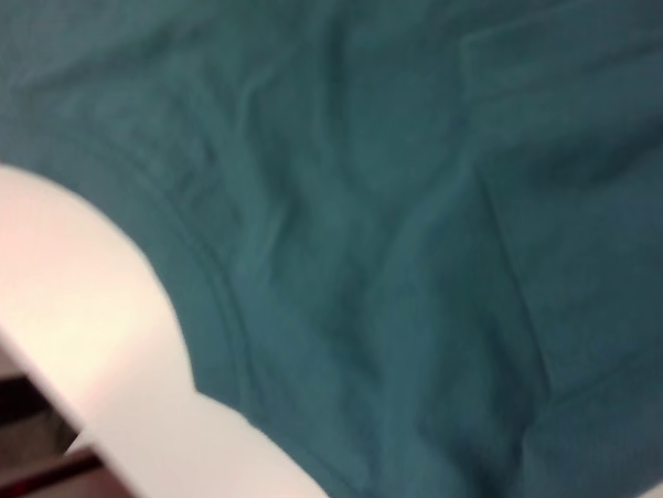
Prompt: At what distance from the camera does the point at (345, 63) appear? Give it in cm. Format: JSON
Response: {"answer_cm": 25}

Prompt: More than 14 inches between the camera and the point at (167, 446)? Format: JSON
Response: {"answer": false}

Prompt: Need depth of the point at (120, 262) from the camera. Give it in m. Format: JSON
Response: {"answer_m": 0.28}

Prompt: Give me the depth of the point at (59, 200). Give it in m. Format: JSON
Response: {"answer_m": 0.29}

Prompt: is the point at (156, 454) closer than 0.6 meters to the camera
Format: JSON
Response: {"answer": true}

